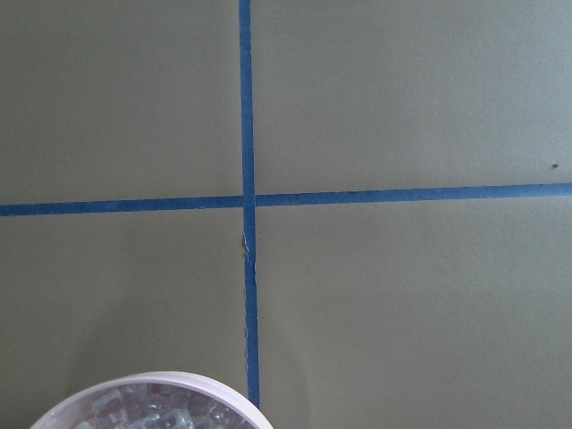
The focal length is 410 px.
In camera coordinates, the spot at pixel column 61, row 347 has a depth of 355 millimeters.
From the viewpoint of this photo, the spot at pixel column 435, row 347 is 345 millimeters away.
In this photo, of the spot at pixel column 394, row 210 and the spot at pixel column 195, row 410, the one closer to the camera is the spot at pixel column 195, row 410.
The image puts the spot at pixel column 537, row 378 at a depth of 341 millimeters.
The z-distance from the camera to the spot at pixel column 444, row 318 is 346 millimeters.
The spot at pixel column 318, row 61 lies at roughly 363 millimeters from the camera.
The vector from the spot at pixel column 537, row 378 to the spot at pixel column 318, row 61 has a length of 326 millimeters.
